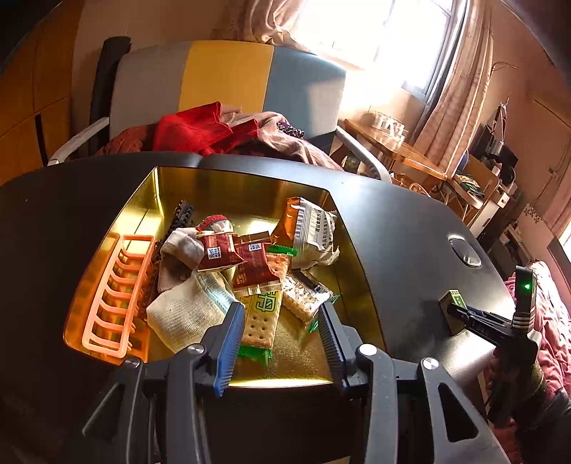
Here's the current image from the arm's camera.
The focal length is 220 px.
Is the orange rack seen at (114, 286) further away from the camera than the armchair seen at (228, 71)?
nope
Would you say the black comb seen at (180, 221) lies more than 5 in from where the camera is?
yep
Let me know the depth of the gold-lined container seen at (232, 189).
12.5 in
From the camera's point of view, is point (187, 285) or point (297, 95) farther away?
point (297, 95)
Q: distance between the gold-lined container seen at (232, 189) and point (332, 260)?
7.2 in
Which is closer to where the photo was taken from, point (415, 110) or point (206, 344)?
point (206, 344)
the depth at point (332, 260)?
9.2 in
